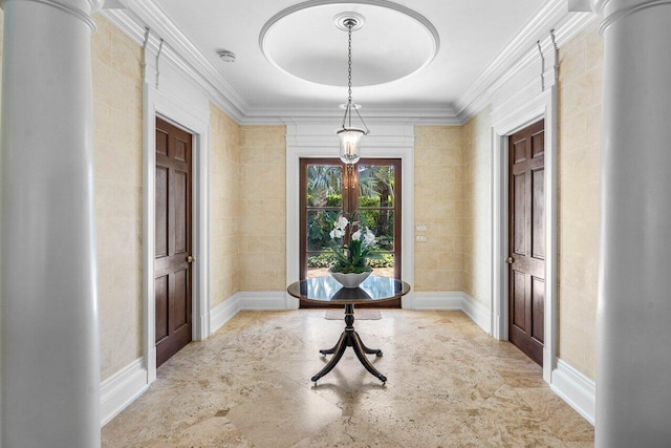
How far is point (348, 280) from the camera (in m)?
2.961
